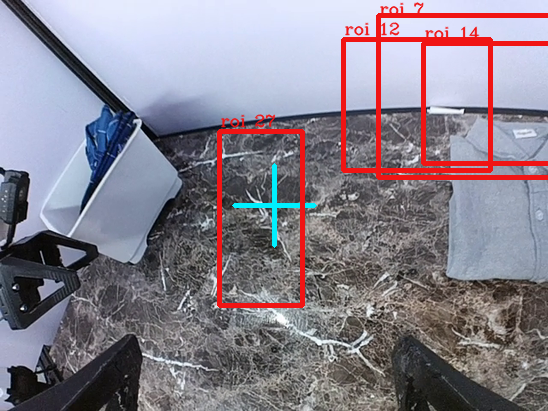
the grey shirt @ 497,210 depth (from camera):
265 mm
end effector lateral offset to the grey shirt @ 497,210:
264 mm to the right
